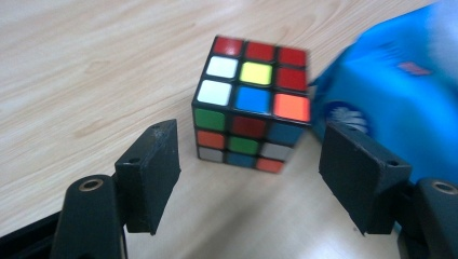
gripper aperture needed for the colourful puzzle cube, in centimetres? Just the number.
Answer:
5.6
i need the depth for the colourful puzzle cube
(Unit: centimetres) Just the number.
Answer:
11.2
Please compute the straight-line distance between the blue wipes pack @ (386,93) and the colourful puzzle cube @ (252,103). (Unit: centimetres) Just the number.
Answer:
6.8
